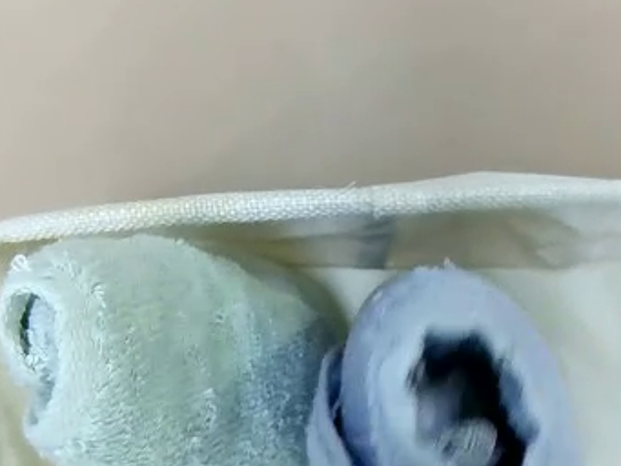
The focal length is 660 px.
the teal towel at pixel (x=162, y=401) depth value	0.137 metres
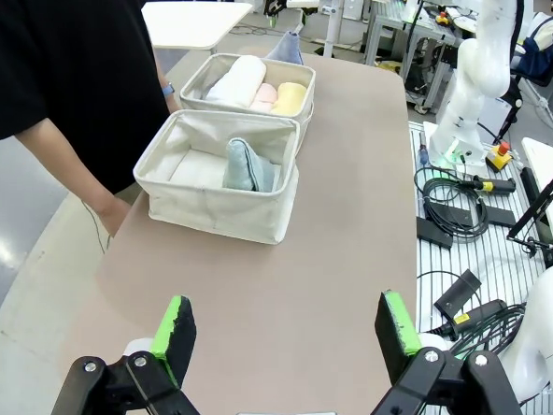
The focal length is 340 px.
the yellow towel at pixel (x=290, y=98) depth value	0.784 metres
